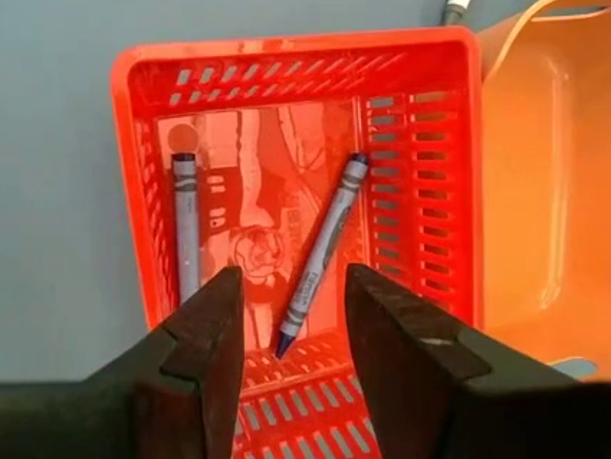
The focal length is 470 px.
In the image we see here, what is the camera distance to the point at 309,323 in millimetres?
212

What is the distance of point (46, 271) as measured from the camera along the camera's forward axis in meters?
0.165

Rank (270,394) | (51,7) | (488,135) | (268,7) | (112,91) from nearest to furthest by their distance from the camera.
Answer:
(112,91)
(51,7)
(268,7)
(270,394)
(488,135)

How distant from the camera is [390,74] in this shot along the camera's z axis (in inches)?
6.57

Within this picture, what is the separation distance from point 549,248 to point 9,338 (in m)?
0.255

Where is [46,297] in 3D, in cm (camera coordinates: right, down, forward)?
(-9.8, 2.6, 16.7)

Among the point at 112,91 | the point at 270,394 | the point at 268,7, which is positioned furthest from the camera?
the point at 270,394

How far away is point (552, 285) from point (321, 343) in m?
0.131

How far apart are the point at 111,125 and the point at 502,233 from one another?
190mm

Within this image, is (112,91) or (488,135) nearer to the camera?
(112,91)

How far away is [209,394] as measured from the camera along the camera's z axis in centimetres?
6.4

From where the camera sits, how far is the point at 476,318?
174 mm

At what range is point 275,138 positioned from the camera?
0.189m

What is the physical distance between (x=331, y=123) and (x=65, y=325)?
0.440ft

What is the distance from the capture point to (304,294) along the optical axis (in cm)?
19.8

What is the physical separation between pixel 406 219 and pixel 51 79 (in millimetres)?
144

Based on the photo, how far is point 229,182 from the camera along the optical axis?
0.607ft

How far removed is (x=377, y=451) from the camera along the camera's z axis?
187 millimetres

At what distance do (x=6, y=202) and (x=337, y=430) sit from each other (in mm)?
156

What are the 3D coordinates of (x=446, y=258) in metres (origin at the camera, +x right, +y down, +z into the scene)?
(0.051, 0.010, 0.178)

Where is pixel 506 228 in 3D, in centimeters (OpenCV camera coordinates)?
(9.8, -0.1, 24.4)

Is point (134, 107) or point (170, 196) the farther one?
point (170, 196)

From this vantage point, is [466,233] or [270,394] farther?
[270,394]
